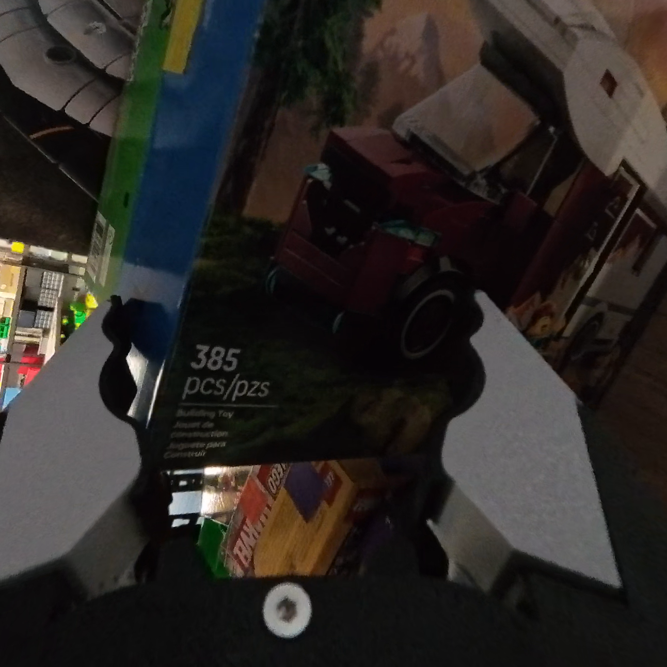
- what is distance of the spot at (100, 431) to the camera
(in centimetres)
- 7.6 centimetres
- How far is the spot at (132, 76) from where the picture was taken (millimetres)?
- 170 millimetres
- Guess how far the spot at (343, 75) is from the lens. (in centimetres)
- 9.4 centimetres
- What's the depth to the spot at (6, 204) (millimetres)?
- 193 millimetres
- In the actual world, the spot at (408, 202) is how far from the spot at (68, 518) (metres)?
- 0.108 metres
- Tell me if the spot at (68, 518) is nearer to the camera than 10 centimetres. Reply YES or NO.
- YES
